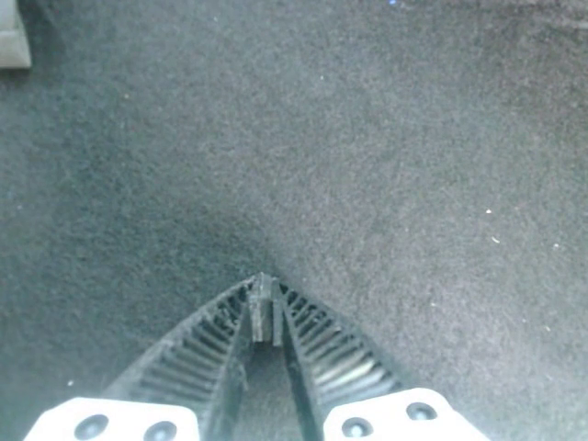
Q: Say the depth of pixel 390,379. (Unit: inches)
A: About 3.6 in.
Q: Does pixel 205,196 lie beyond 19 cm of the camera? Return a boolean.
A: false
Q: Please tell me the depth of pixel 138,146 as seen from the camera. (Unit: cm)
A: Approximately 13.6 cm.
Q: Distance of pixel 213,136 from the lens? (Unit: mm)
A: It's about 138 mm away.
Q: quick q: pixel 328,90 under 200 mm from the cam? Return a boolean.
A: true
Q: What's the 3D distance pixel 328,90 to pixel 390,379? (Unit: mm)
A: Approximately 95 mm.
